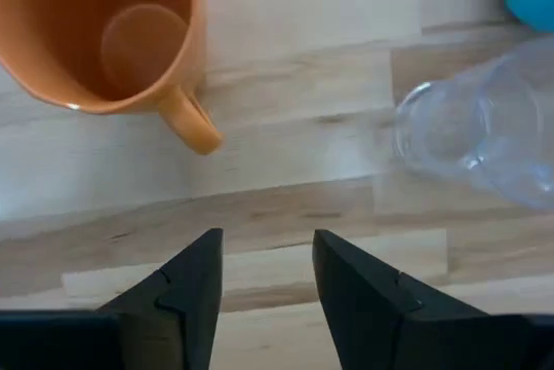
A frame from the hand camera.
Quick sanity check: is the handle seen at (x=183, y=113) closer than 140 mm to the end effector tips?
Yes.
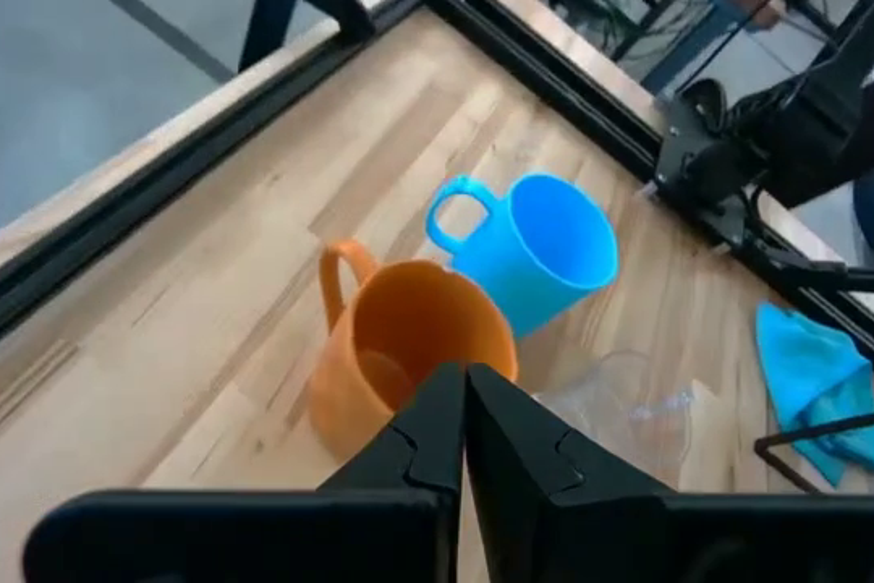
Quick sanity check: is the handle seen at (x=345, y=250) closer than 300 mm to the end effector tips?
Yes.
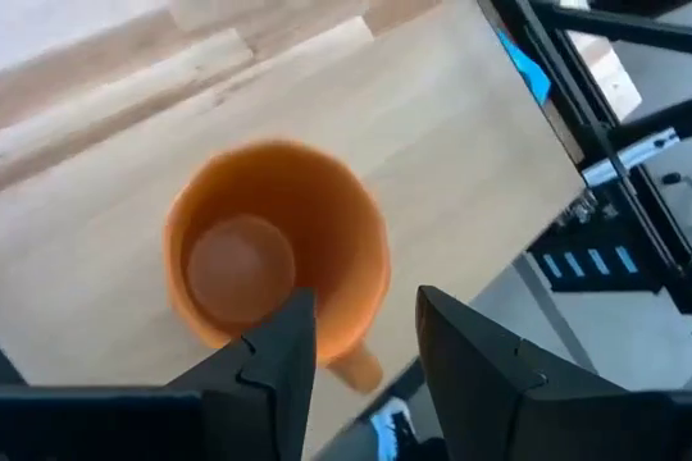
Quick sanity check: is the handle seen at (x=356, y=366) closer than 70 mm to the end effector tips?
No.
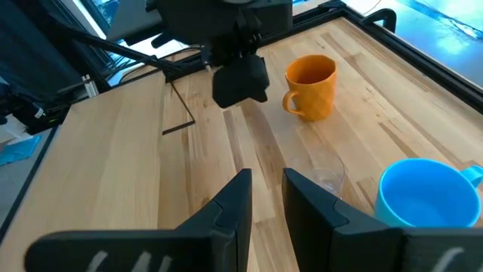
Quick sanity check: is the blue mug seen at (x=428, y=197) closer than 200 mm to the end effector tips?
No.
